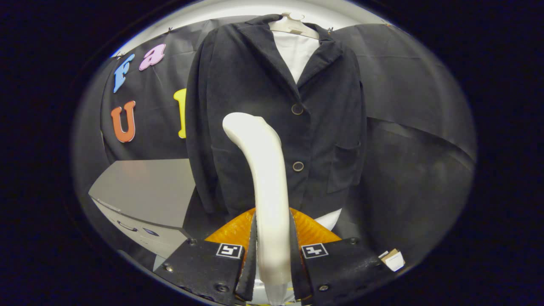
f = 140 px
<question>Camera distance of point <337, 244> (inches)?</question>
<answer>It's 2.3 in away.</answer>
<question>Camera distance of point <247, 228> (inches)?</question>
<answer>It's 3.7 in away.</answer>
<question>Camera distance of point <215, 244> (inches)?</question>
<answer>It's 2.3 in away.</answer>
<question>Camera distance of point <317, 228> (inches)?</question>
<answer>It's 3.6 in away.</answer>
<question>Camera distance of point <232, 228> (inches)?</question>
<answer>It's 3.5 in away.</answer>
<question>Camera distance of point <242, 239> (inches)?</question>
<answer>It's 3.0 in away.</answer>
